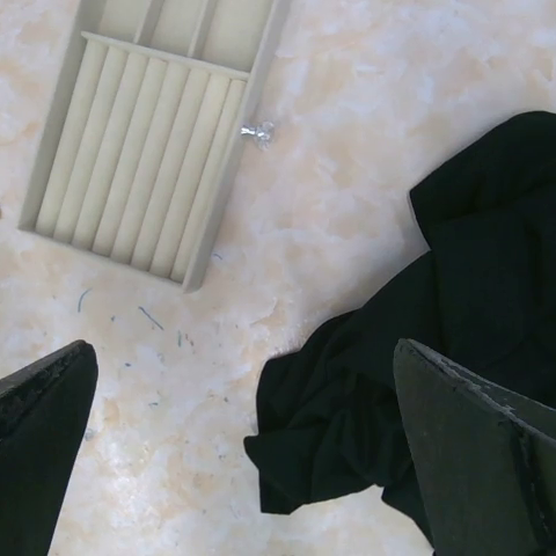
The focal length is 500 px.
Prompt: Which way, right or left, is the correct direction to pan the camera to centre the slotted tray at (x=148, y=127)?
Response: Left

Prompt: To centre the black cloth at (x=554, y=313) in the next shot, should the wrist yaw right or left?
Response: Right

